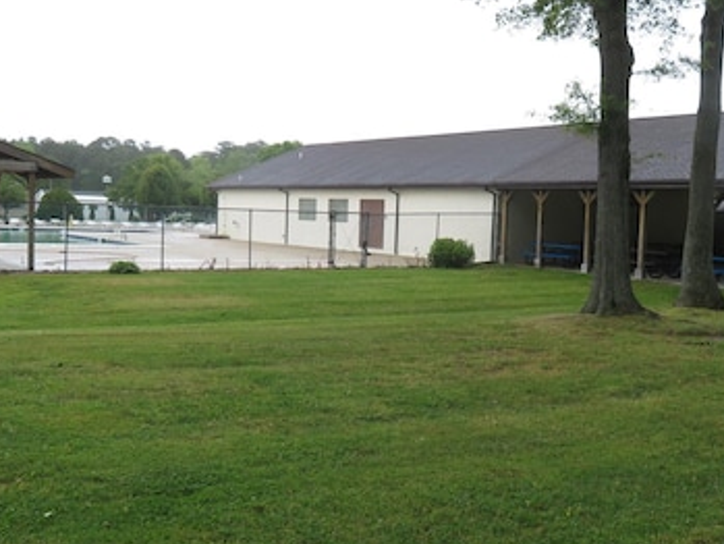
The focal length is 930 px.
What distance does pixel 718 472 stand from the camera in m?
5.70

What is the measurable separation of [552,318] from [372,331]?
10.1 feet

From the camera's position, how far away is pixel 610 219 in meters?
13.9

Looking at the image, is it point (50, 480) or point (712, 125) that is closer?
point (50, 480)

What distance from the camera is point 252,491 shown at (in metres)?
5.09

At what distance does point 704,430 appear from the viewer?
22.2ft

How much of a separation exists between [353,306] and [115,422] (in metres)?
9.07

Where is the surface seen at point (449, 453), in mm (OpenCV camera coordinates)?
(569, 1185, 5999)

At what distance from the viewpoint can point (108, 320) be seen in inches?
511

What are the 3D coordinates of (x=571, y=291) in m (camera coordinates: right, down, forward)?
(4.33, 0.41, 19.07)

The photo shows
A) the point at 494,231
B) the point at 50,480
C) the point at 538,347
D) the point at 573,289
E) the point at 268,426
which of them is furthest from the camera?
the point at 494,231

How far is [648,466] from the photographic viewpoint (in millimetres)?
5790

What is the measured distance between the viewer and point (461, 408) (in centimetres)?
741

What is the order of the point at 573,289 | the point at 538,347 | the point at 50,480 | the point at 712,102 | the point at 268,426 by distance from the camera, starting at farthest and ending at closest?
the point at 573,289 > the point at 712,102 > the point at 538,347 > the point at 268,426 > the point at 50,480

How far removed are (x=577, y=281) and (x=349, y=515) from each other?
17726 mm

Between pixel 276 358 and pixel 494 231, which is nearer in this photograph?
pixel 276 358

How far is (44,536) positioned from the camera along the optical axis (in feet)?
14.2

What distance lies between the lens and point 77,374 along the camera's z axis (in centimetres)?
819

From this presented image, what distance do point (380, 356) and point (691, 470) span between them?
14.4ft

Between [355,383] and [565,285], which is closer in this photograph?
[355,383]

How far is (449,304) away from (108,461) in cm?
1100

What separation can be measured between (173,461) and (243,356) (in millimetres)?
3891

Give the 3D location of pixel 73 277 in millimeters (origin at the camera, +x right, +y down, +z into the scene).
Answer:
(-6208, 124, 20148)
